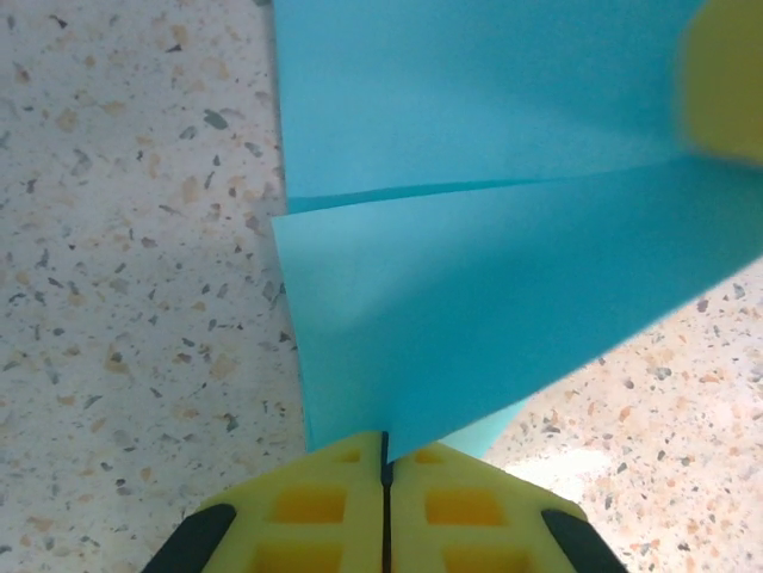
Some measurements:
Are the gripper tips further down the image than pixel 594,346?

yes

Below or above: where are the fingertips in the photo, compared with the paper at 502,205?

below

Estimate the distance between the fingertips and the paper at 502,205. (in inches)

2.3 in

